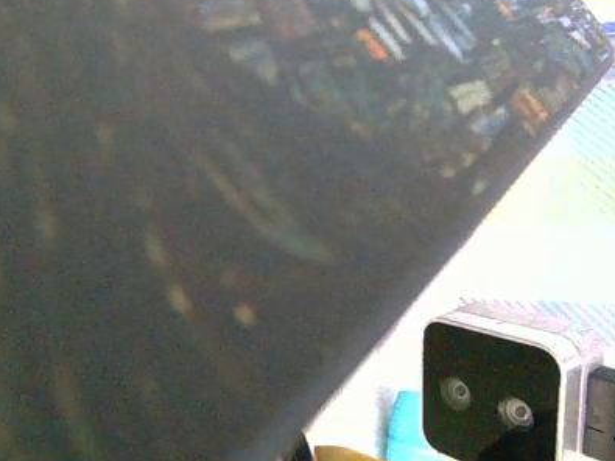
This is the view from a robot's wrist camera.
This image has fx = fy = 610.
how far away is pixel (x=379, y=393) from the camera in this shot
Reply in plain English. Close to 448 millimetres.
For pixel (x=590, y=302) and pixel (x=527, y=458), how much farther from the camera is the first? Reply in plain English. Close to 540 millimetres.
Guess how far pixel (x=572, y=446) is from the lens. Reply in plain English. Close to 154 millimetres.
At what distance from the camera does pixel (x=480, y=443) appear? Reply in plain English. Roughly 169 millimetres.
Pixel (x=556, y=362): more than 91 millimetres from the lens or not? yes
